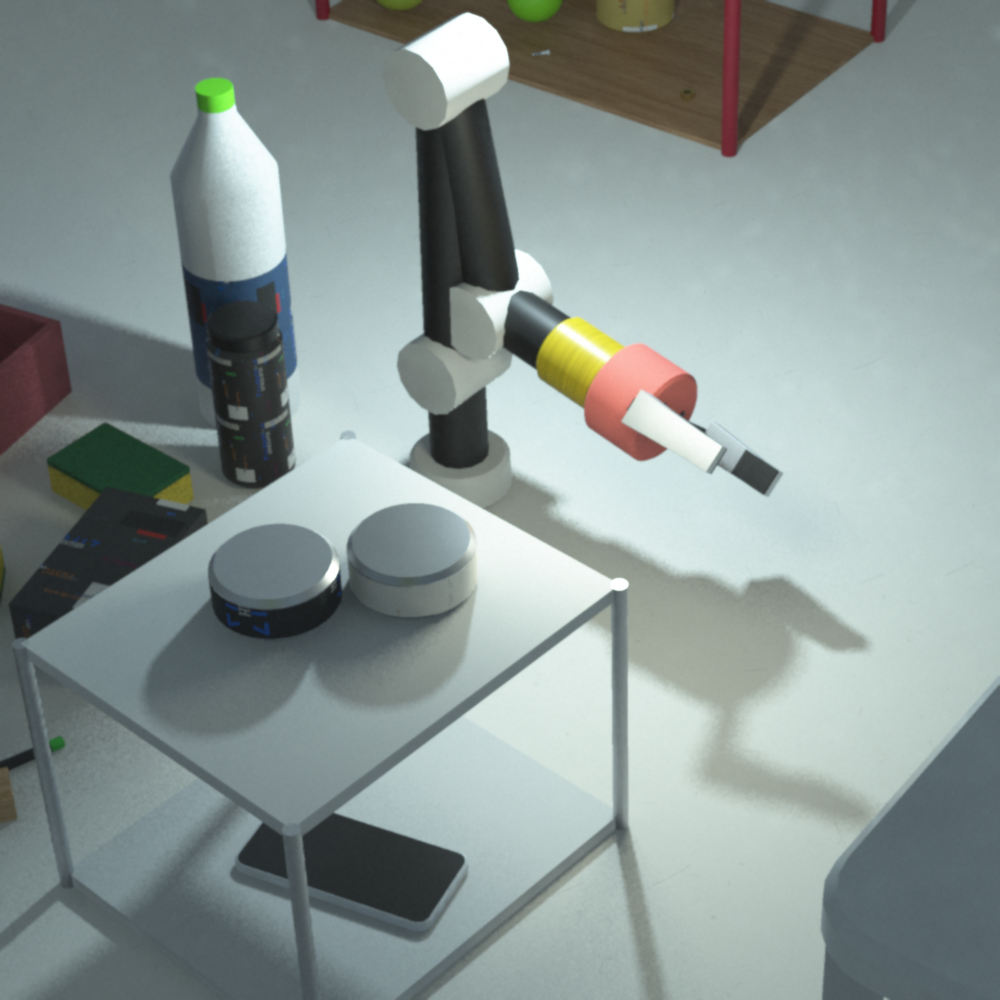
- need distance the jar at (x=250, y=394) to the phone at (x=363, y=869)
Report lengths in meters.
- 0.47 metres.
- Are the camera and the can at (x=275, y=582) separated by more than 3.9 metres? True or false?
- False.
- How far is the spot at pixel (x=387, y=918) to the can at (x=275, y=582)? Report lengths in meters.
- 0.26 metres.
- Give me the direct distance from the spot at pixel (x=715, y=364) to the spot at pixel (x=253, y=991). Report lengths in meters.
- 0.80 metres.
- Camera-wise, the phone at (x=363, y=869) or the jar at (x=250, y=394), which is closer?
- The phone.
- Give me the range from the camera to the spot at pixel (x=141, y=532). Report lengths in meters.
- 1.97 metres.
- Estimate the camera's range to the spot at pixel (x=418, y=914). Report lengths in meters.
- 1.70 metres.
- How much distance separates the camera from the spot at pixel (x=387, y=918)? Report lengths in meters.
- 1.70 metres.
